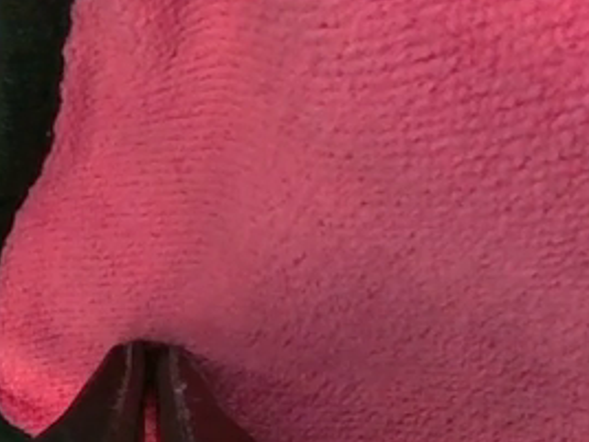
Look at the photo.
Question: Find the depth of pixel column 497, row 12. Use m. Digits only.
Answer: 0.101

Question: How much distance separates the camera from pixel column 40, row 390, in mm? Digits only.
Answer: 147

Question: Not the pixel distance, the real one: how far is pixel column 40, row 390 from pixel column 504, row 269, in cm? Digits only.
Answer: 8.1

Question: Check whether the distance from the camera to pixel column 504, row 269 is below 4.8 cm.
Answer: No.

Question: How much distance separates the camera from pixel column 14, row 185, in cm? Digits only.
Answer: 12.9

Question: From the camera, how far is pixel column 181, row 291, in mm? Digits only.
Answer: 133

